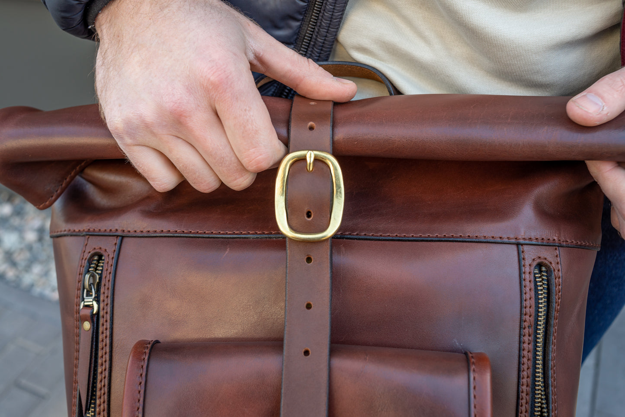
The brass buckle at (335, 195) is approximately 3.8 centimeters in width.
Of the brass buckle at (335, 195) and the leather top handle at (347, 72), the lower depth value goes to the brass buckle.
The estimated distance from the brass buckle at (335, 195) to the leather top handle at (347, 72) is 11.3 centimeters.
